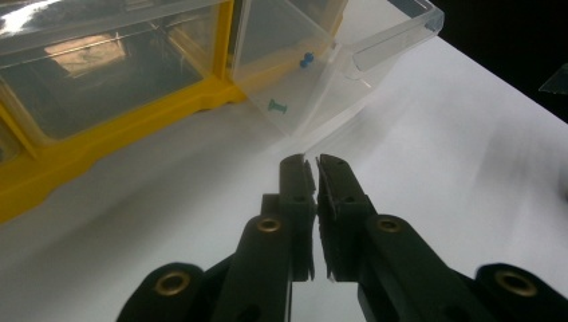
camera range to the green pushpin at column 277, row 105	19.4 cm
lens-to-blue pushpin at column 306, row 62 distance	15.9 cm
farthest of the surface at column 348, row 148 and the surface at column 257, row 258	the surface at column 348, row 148
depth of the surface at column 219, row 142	21.6 cm
